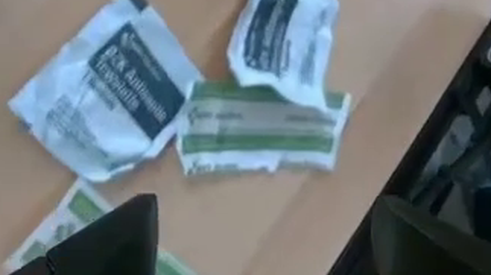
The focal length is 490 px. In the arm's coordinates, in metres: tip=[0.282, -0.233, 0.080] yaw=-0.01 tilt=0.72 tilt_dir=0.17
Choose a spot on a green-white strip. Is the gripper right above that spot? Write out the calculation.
Green-white strip: at (196, 143)
Where the gripper would land: (114, 156)
Gap right in the image: about 0.033 m
Gap up in the image: about -0.001 m
Image right, in the arm's axes = (cos(yaw), sin(yaw)) = (cos(-0.01), sin(-0.01)) = (1.000, -0.010)
Image up, in the arm's axes = (-sin(yaw), cos(yaw)) = (0.010, 1.000)
Move = gap right * image right + gap up * image up = 0.033 * (1.000, -0.010) + (-0.001) * (0.010, 1.000) = (0.033, -0.001) m
Goal = tip + move = (0.282, -0.233) + (0.033, -0.001) = (0.315, -0.234) m
Length of the move = sqrt(0.033^2 + (-0.001)^2) = 0.033 m
Lined up (within 0.02 m)? 0.033 >= 0.02, so no
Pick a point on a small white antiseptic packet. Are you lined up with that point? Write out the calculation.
Small white antiseptic packet: at (248, 131)
Where the gripper would land: (114, 156)
Gap right in the image: about 0.057 m
Gap up in the image: about 0.001 m
Image right, in the arm's axes = (cos(yaw), sin(yaw)) = (cos(-0.01), sin(-0.01)) = (1.000, -0.010)
Image up, in the arm's axes = (-sin(yaw), cos(yaw)) = (0.010, 1.000)
Move = gap right * image right + gap up * image up = 0.057 * (1.000, -0.010) + 0.001 * (0.010, 1.000) = (0.057, 0.000) m
Goal = tip + move = (0.282, -0.233) + (0.057, 0.000) = (0.339, -0.233) m
Length of the move = sqrt(0.057^2 + 0.000^2) = 0.057 m
Lined up (within 0.02 m)? 0.057 >= 0.02, so no
